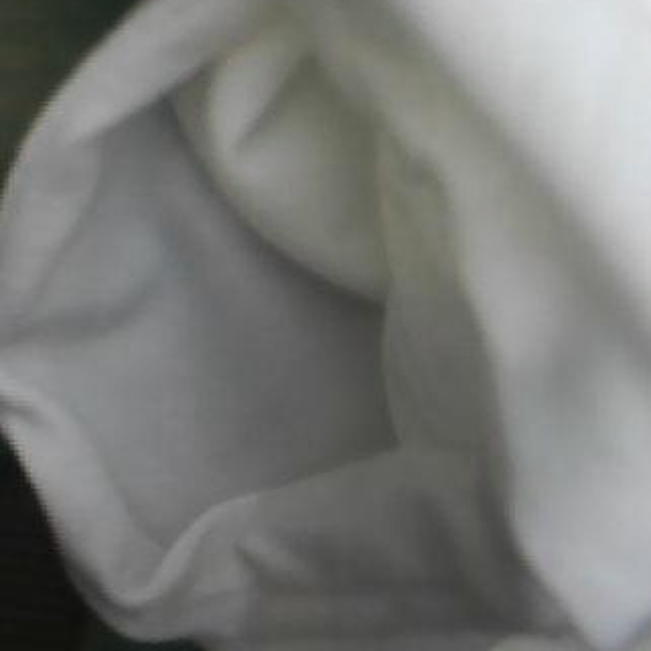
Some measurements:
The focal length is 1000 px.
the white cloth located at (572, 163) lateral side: right
